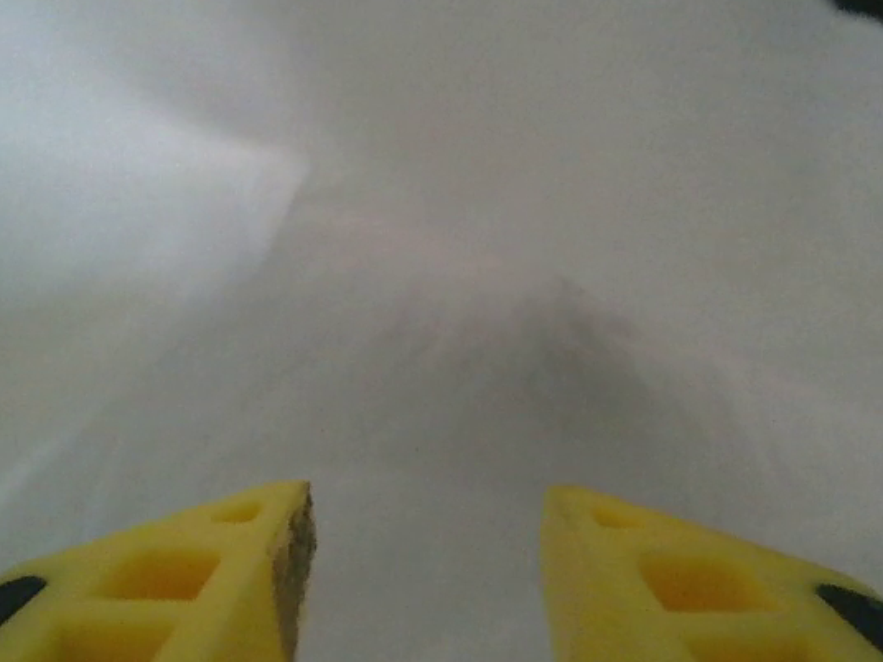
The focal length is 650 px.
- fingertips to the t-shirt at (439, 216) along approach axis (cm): 18.2
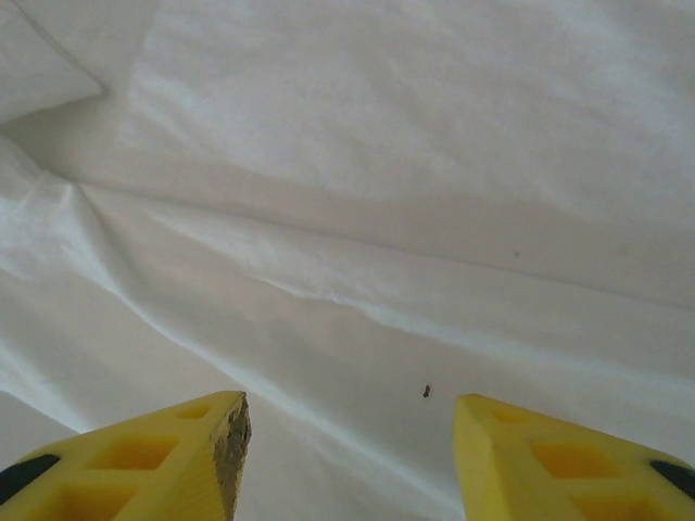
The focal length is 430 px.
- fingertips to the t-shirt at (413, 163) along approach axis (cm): 7.6
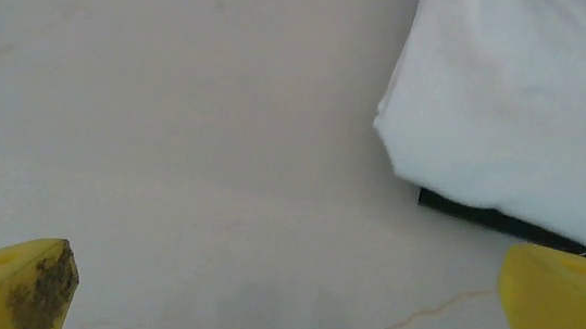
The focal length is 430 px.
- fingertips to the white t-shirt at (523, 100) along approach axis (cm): 9.3
